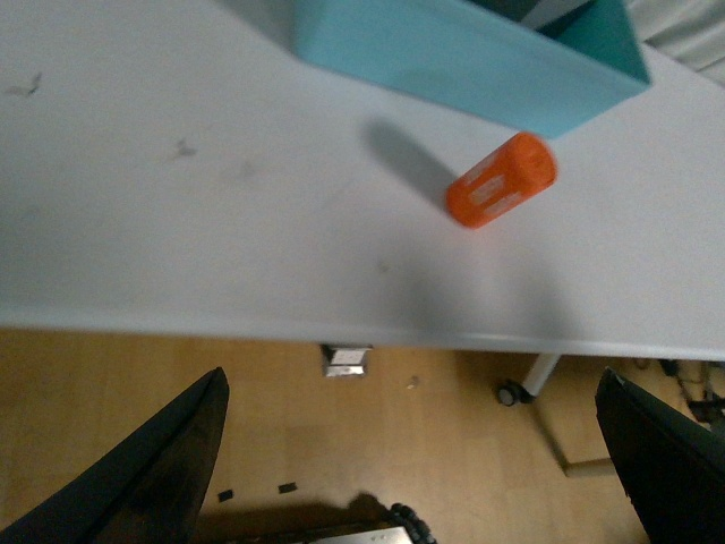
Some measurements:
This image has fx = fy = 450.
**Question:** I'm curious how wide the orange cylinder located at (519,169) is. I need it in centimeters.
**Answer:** 4.2 cm

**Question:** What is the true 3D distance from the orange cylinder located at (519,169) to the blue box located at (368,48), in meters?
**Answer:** 0.150 m

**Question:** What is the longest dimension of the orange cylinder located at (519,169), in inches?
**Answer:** 3.5 in

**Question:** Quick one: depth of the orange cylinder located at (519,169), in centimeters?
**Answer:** 31.5 cm

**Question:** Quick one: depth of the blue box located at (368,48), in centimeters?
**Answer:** 34.8 cm

